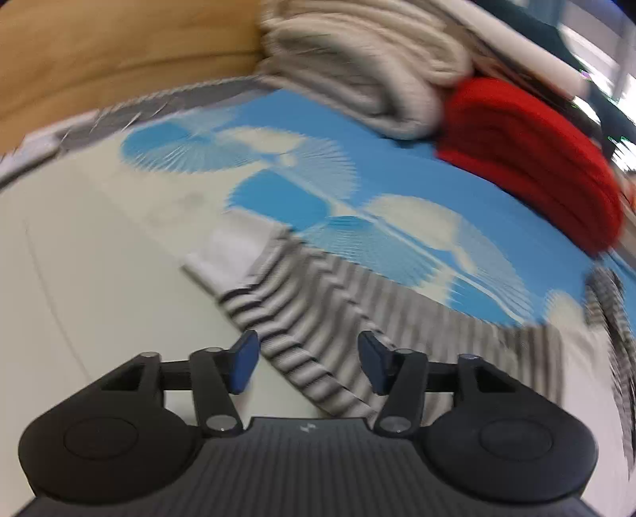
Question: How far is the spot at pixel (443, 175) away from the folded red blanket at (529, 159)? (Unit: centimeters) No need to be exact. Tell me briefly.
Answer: Somewhere around 24 centimetres.

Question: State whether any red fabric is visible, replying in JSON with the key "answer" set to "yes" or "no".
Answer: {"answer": "yes"}

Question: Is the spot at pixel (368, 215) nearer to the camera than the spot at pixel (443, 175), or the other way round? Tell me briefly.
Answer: The spot at pixel (368, 215) is in front.

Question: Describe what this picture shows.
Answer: A black two-fingered gripper faces a striped cloth lying on a pale surface and patterned blue fabric, with folded and rolled textiles piled behind.

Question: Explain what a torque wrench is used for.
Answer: It tightens bolts or nuts to a chosen torque.

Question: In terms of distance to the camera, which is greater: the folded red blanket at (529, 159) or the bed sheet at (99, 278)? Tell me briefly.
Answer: Looks like the folded red blanket.

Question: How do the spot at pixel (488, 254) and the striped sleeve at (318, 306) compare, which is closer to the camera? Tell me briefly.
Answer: The striped sleeve at (318, 306) is the nearer one.

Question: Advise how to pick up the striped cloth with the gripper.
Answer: Pinch a raised fold gently

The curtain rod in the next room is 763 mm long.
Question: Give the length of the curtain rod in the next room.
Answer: 763 mm

